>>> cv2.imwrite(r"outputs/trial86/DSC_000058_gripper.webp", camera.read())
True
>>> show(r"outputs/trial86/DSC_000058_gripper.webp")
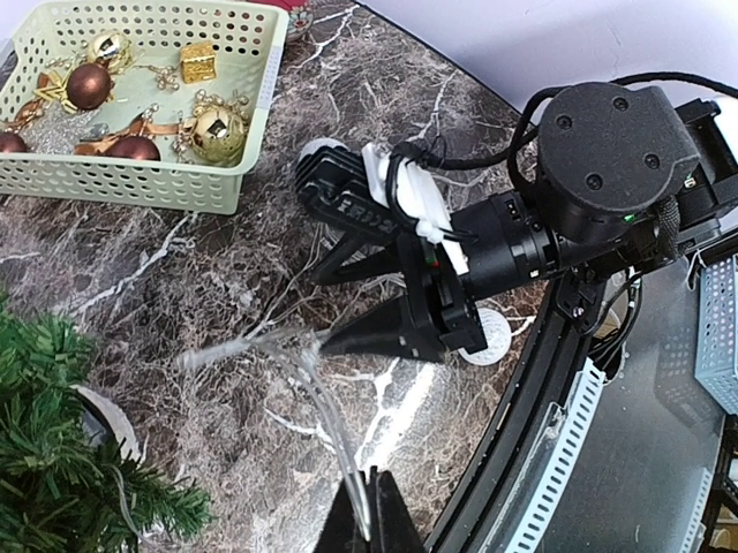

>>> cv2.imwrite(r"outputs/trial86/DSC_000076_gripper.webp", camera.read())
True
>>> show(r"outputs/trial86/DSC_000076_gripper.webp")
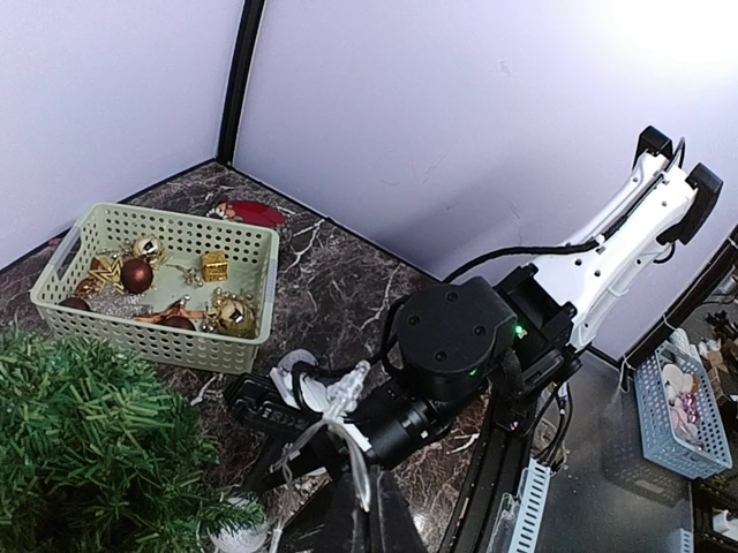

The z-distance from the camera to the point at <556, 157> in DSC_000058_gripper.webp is 0.133 meters.
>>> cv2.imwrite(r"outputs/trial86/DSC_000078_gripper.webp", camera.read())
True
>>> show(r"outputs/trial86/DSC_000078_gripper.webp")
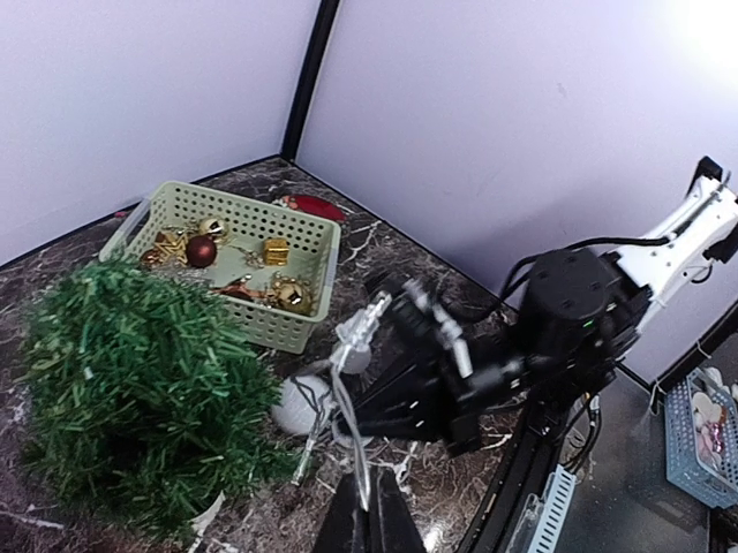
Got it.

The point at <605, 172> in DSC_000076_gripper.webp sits 0.558 meters from the camera.
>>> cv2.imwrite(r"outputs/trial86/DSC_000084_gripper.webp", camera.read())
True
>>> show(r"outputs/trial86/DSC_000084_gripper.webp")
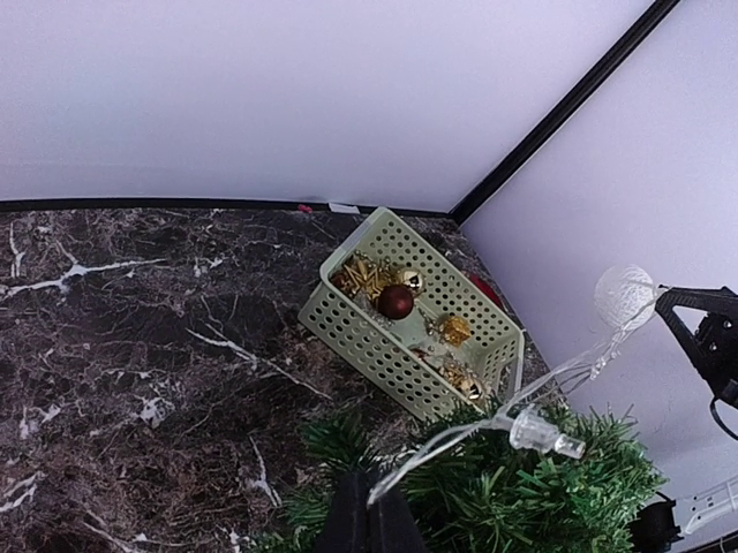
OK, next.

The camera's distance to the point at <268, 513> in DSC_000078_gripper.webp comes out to 0.348 meters.
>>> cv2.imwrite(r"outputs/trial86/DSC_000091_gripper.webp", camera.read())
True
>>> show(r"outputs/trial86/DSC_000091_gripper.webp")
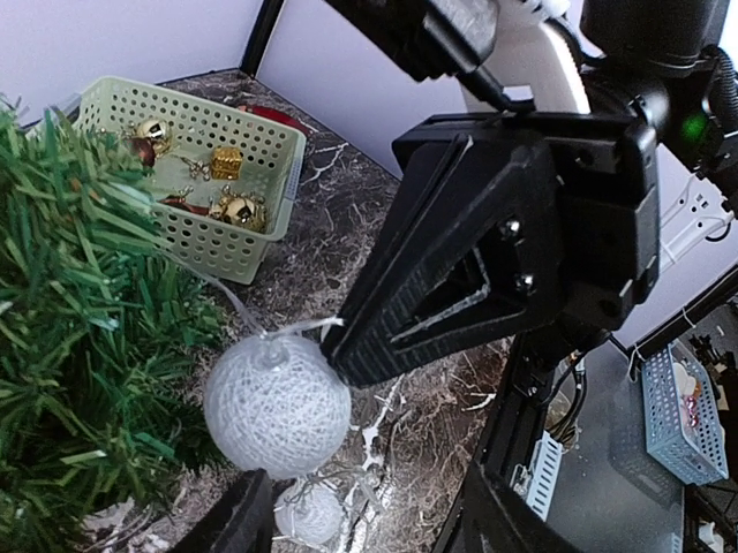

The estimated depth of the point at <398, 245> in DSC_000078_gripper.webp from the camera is 0.756 meters.
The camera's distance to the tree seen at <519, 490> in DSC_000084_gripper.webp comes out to 0.127 meters.
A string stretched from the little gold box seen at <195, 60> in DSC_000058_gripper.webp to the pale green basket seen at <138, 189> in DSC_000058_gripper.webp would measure 0.157 meters.
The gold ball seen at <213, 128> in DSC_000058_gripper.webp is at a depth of 0.310 meters.
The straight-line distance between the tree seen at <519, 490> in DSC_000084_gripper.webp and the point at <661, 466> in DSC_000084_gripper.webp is 0.815 meters.
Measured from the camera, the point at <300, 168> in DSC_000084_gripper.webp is 0.563 meters away.
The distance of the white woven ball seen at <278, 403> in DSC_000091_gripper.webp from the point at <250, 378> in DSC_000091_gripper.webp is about 0.011 meters.
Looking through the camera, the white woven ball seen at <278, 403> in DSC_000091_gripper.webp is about 0.104 meters away.
